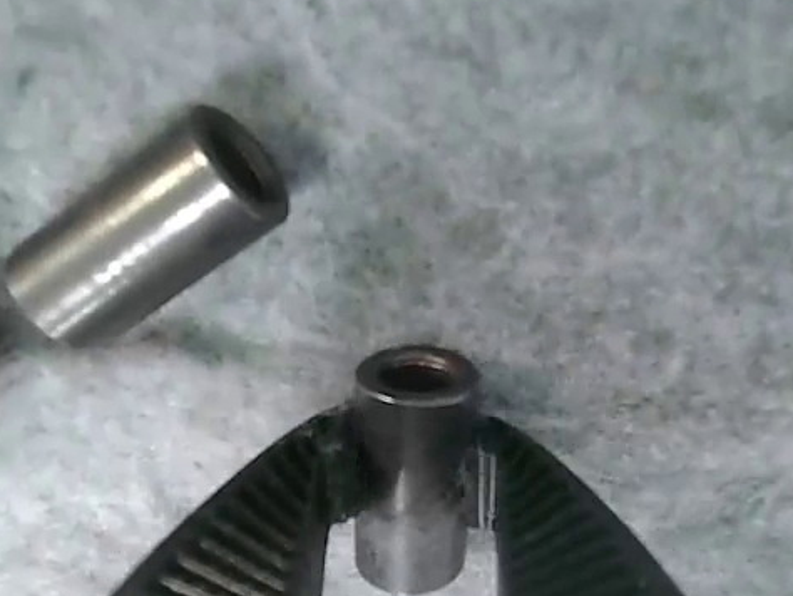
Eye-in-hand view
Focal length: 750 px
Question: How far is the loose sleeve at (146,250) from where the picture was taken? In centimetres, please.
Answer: That's 9.5cm.

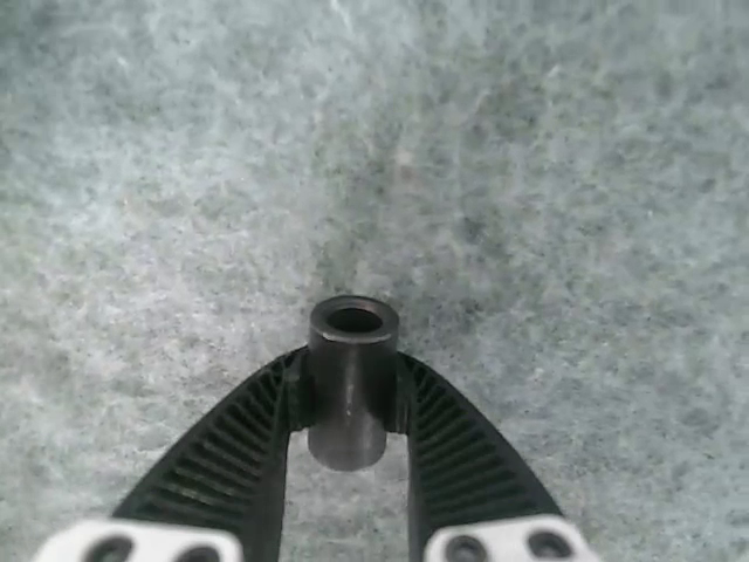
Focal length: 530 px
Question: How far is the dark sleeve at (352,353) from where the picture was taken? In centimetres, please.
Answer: That's 10.6cm.

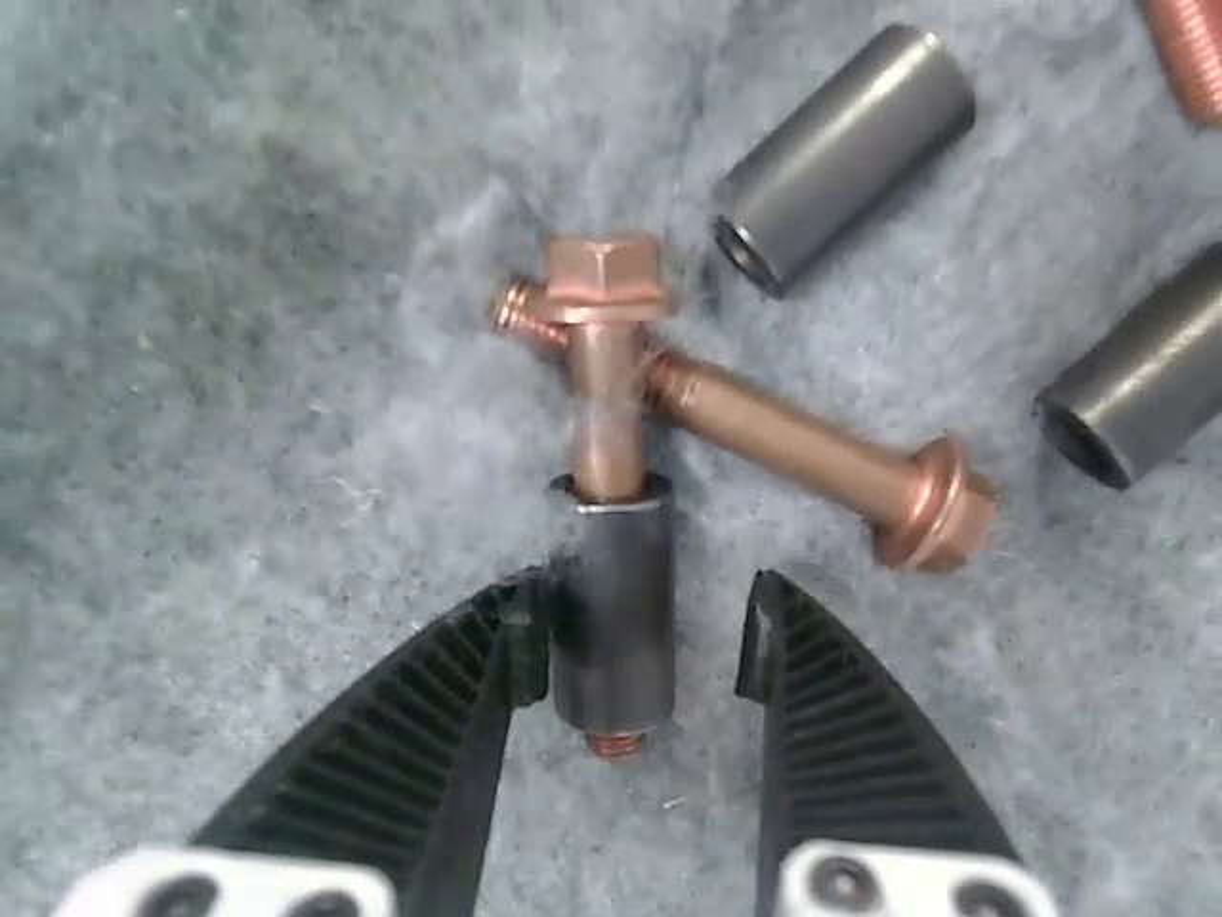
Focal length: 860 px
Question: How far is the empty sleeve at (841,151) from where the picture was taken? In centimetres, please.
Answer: That's 11.6cm.

